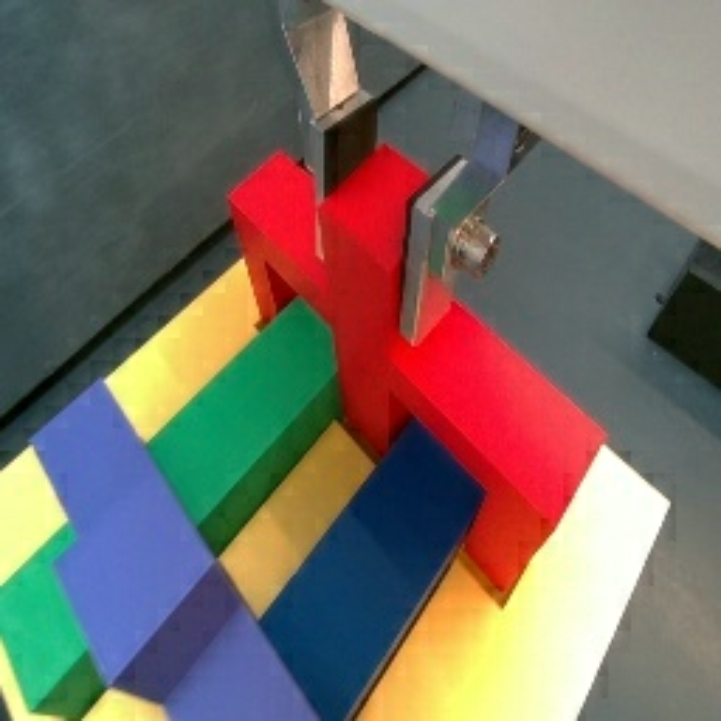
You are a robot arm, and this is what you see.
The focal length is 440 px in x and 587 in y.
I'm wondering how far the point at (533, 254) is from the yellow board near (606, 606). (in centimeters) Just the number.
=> 21.2
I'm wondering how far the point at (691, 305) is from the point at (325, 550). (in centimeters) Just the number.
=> 25.5
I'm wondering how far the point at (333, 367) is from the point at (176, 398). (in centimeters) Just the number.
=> 8.5
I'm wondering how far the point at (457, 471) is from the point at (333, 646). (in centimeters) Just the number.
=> 6.6
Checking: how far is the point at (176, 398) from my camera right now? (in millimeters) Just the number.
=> 220
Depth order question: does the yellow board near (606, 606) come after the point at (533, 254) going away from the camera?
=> No.
